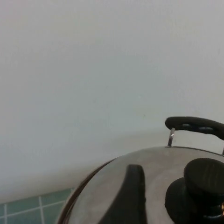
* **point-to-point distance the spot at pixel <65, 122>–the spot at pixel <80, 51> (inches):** 4
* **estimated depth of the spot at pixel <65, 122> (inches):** 16
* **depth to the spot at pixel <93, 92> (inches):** 16
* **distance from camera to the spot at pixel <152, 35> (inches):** 15
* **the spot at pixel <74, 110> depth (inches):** 16
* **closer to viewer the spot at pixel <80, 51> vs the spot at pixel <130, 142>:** spot at pixel <80, 51>
